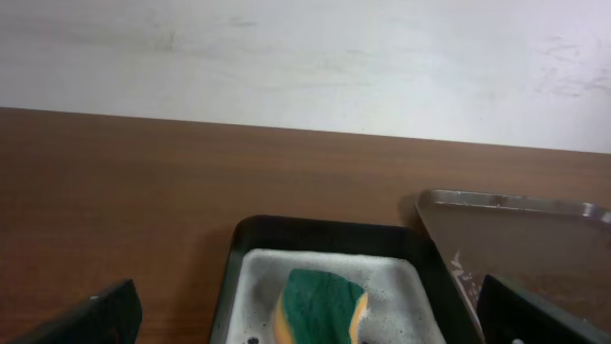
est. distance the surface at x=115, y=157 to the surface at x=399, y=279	401 millimetres
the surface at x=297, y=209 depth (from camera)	420 millimetres
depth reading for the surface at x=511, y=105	641 millimetres
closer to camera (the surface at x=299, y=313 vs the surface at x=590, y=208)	the surface at x=299, y=313
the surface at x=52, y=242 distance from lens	330 millimetres
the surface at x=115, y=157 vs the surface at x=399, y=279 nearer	the surface at x=399, y=279
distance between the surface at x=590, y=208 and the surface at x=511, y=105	243 millimetres
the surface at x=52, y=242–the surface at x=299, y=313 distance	252 millimetres
